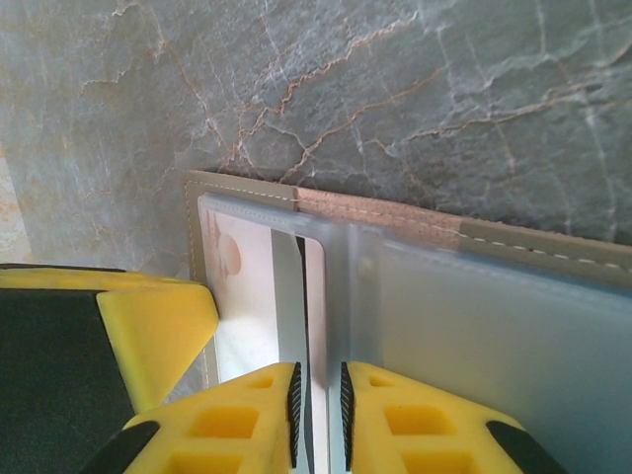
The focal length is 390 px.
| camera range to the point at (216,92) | 0.116 m |
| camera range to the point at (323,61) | 0.086 m |
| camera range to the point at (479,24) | 0.062 m |
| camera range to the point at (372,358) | 0.091 m |
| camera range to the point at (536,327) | 0.063 m |
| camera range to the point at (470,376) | 0.073 m |
